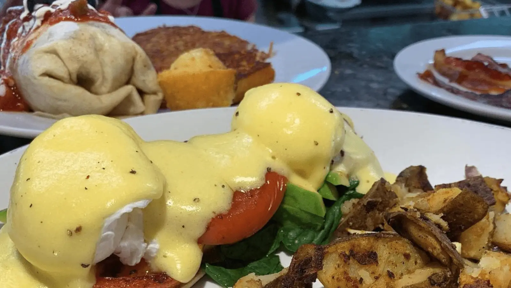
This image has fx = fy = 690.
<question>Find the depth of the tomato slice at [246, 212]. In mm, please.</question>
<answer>313 mm.</answer>
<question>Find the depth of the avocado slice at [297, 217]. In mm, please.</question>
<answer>339 mm.</answer>
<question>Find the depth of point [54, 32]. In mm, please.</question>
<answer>440 mm.</answer>
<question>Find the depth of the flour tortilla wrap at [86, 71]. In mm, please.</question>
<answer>441 mm.</answer>
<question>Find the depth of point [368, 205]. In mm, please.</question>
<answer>329 mm.</answer>
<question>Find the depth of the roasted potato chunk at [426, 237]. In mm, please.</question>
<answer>289 mm.</answer>
